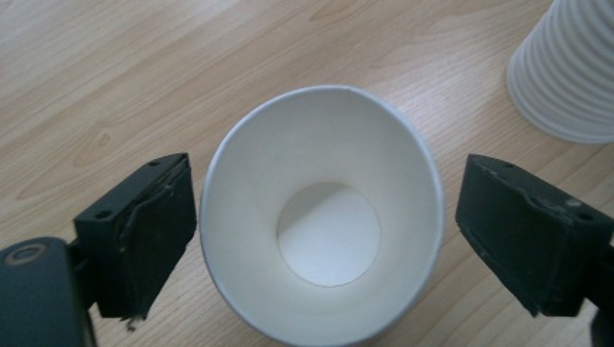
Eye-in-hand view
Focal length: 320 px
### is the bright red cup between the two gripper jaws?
the cup there is white, not red

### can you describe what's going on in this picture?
a gripper is looking down at a wood-grain surface, with a cup sitting between its two dark jaws. part of what looks like a stack of cups shows in the top right corner.

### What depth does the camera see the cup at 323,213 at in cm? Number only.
16.8

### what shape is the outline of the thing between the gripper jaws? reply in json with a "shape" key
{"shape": "circle"}

